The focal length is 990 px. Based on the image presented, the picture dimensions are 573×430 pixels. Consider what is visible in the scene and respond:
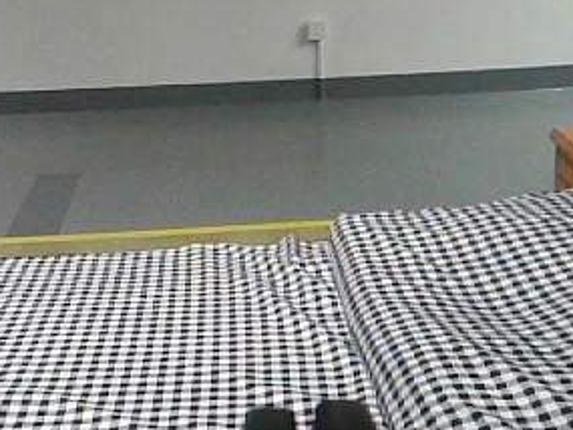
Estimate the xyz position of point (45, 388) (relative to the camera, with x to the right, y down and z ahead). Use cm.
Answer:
(-27.6, 19.9, 114.6)

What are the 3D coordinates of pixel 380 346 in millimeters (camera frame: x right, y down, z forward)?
(106, 147, 1106)

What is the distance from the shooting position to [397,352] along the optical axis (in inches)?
42.13

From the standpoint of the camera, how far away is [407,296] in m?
1.198

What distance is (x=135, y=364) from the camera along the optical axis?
1.190 metres

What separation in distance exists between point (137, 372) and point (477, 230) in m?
0.504

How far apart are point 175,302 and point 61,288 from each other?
185 millimetres

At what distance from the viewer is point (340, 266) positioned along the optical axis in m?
1.369

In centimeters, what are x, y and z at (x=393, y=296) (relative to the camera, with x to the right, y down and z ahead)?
(13.0, 9.9, 120.5)

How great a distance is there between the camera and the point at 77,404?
110.6 centimetres

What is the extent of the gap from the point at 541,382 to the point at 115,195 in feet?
8.668

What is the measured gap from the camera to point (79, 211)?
3.304 meters

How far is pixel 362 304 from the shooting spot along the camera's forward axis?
1216 millimetres

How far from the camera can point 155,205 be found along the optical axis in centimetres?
333.6

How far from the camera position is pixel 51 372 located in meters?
1.179
